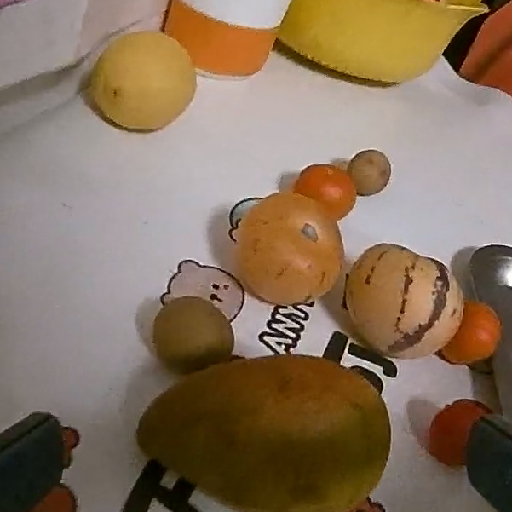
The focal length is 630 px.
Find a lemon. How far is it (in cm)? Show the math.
Position in the image: (143, 80)
Opposite edges: (115, 127), (171, 35)
Span in pixels = sqrt((171 - 115)^2 + (127 - 35)^2) = 108 px
True span ≈ 5.9 cm
Depth = focal length * true span / span in pixels = 630 * 5.9 / 108 = 34.4 cm
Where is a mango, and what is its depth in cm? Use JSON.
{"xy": [266, 440], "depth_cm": 16.8}
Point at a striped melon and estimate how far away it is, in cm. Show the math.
Position in the image: (399, 299)
Opposite edges: (344, 282), (458, 327)
Span in pixels = sqrt((458 - 344)^2 + (327 - 282)^2) = 123 px
True span ≈ 5.2 cm
Depth = focal length * true span / span in pixels = 630 * 5.2 / 123 = 26.6 cm
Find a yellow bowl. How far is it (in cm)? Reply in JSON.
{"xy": [369, 25], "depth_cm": 45.4}
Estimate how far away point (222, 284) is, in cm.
27.7
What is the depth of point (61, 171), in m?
0.296
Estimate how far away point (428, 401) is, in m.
0.264
